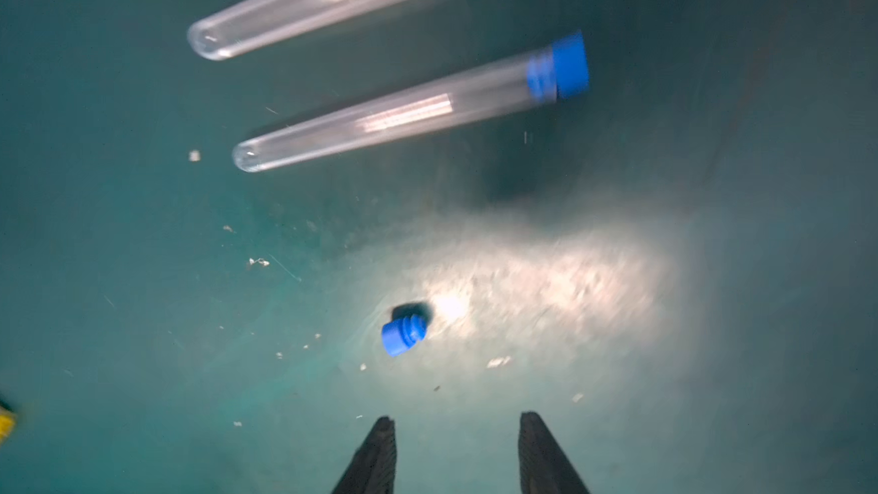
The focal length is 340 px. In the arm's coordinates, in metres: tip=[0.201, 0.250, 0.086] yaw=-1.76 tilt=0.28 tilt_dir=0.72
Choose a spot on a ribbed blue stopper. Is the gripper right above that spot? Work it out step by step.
Ribbed blue stopper: pixel (403, 334)
Where the gripper would land: (485, 312)
Offset right in the image ≈ -0.037 m
Offset up in the image ≈ -0.009 m
Image right, in the arm's axes = (cos(yaw), sin(yaw)) = (cos(-1.76), sin(-1.76)) = (-0.188, -0.982)
Image up, in the arm's axes = (-sin(yaw), cos(yaw)) = (0.982, -0.188)
Move = offset right × image right + offset up × image up = -0.037 × (-0.188, -0.982) + (-0.009) × (0.982, -0.188) = (-0.002, 0.038) m
Goal = tip + move = (0.201, 0.250) + (-0.002, 0.038) = (0.199, 0.288) m
Distance to move = √((-0.002)² + 0.038²) = 0.038 m
Lined up (within 0.02 m)? 0.038 ≥ 0.02, so no
